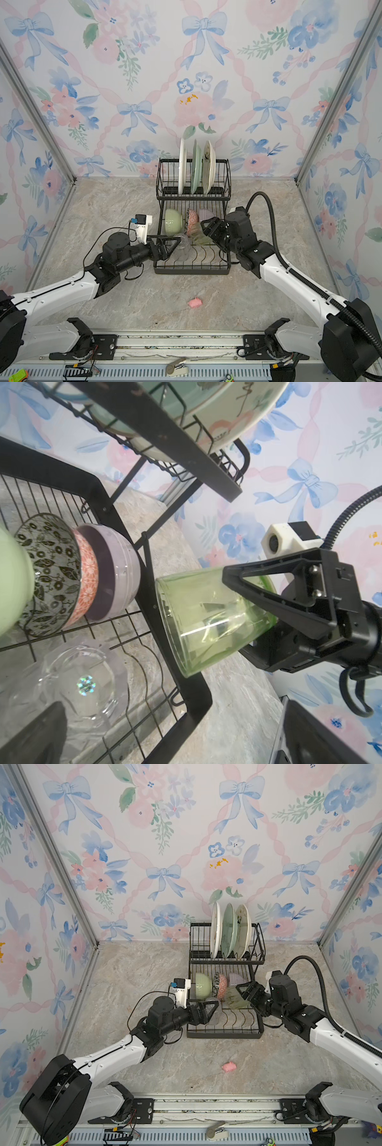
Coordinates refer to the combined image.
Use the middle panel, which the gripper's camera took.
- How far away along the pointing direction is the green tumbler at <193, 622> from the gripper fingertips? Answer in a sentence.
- Projected onto the approach axis, the distance from the fingertips to the green tumbler at <193, 622> comes to 72 millimetres.
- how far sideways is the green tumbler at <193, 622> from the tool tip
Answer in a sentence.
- The off-center distance of the green tumbler at <193, 622> from the gripper centerline is 15 millimetres right.
